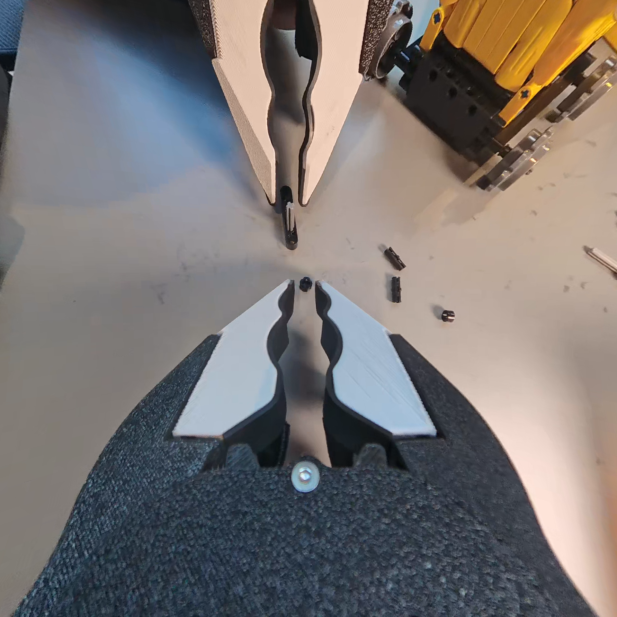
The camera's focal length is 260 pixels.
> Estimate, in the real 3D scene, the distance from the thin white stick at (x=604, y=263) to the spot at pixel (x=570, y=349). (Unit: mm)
64 mm.
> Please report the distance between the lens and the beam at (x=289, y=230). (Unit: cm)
15.7 cm.
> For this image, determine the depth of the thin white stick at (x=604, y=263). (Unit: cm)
17.0 cm.
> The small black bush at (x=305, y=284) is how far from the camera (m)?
0.157 m.
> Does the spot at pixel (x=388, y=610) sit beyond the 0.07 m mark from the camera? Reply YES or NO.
NO.
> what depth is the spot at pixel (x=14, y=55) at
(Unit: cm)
25.5 cm.
